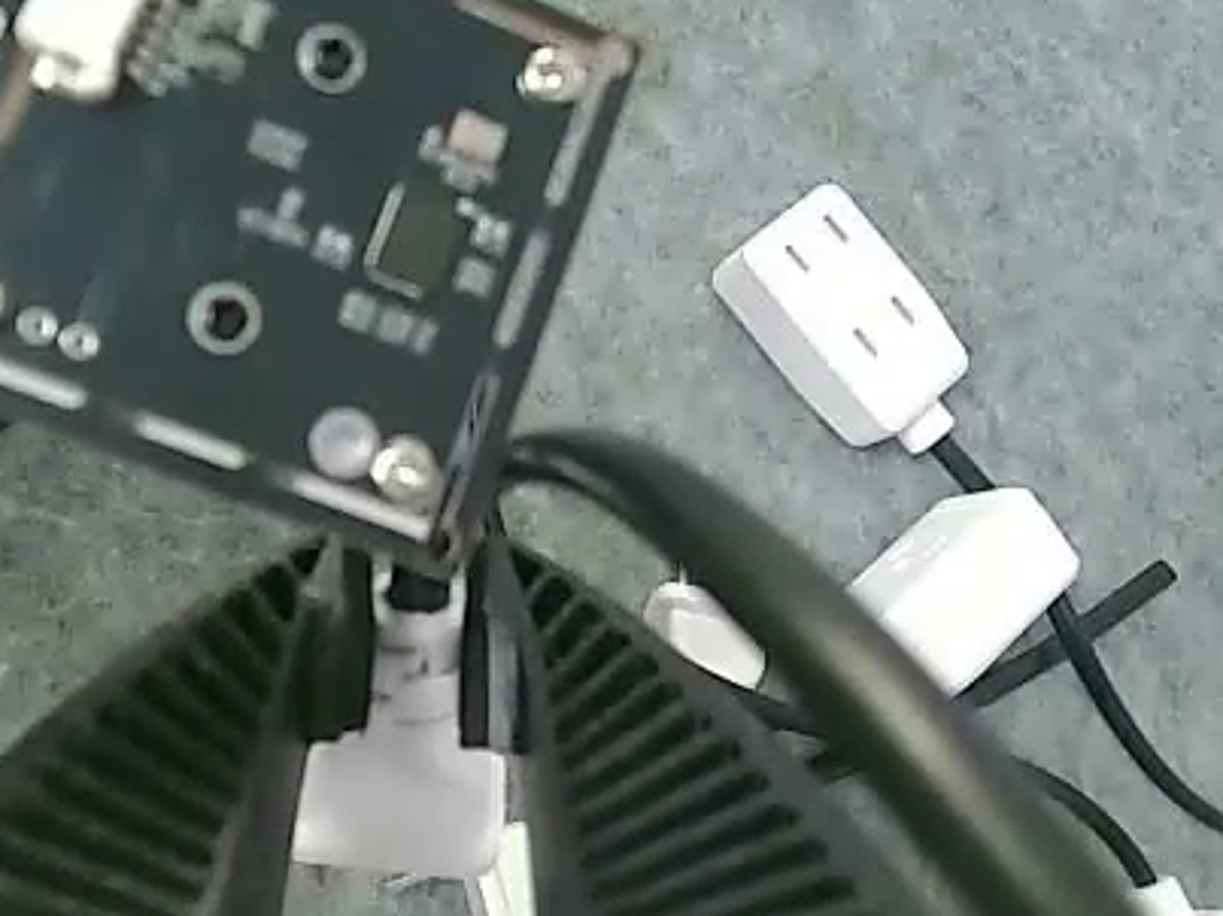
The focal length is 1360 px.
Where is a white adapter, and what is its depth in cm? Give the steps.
Position in the image: (823, 295)
Edges: (768, 227), (939, 436)
Span in the image = √((939 - 768)² + (436 - 227)²) = 270 px
Physical span ≈ 5.6 cm
Depth = focal length × physical span / span in the image = 1360 × 5.6 / 270 = 28.2 cm
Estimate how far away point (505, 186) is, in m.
0.10
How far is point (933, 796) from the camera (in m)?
0.06
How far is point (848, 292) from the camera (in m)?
0.28
